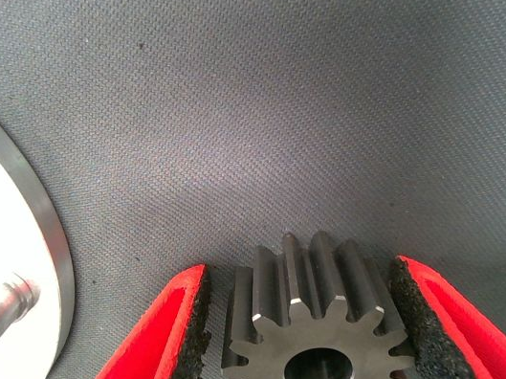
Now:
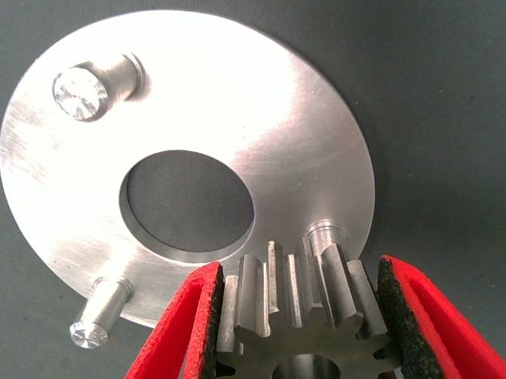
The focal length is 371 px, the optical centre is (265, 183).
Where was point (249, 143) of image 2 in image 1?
out of view
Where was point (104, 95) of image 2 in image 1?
out of view
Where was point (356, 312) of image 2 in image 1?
on the gripper
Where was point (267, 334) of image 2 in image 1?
moved
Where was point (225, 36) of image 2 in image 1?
out of view
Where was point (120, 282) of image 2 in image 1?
out of view
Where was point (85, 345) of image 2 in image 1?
out of view
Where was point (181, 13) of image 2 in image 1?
out of view
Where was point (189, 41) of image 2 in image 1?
out of view
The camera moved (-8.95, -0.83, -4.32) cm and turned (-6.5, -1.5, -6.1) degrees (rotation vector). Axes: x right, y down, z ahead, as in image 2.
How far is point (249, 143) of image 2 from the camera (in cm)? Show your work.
Match in image 1: out of view, so can't triangulate
Depth ≈ 12.4 cm
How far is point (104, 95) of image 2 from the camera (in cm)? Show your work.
Match in image 1: out of view, so can't triangulate
Depth ≈ 9.4 cm
